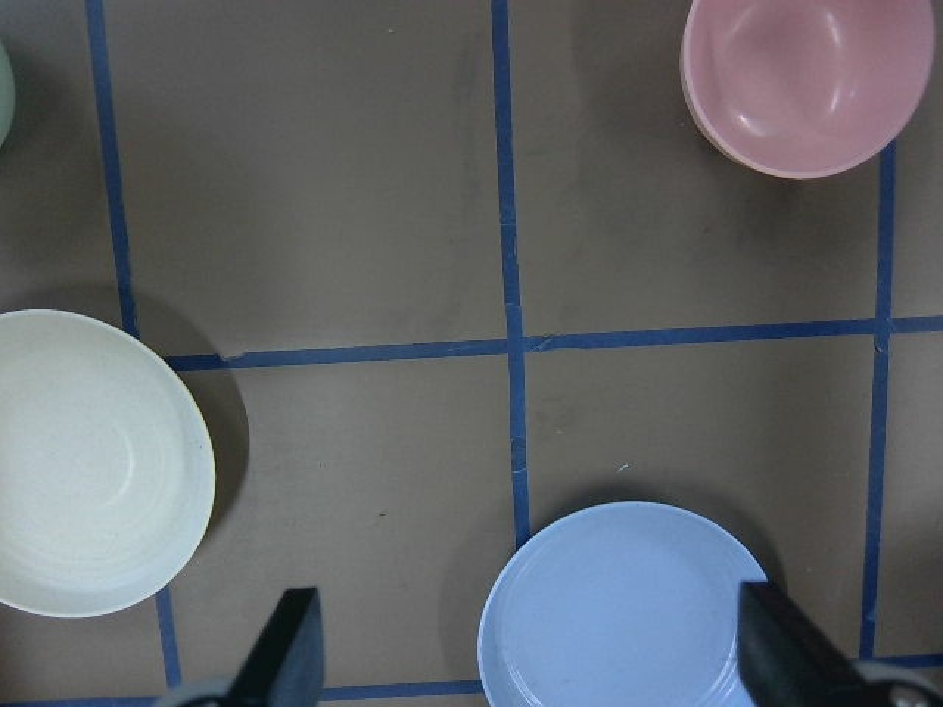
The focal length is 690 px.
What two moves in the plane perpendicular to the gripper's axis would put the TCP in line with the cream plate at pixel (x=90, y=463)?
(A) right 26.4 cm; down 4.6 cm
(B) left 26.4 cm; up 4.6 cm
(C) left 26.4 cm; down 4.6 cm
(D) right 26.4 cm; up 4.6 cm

C

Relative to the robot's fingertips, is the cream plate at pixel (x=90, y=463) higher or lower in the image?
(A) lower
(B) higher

B

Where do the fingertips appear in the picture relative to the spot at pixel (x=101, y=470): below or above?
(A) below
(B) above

A

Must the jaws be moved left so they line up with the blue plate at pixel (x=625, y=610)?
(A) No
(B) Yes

A

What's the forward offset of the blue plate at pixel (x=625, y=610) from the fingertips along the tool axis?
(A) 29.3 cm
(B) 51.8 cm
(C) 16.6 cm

A

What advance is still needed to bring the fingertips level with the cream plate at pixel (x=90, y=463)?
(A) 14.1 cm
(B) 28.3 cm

B

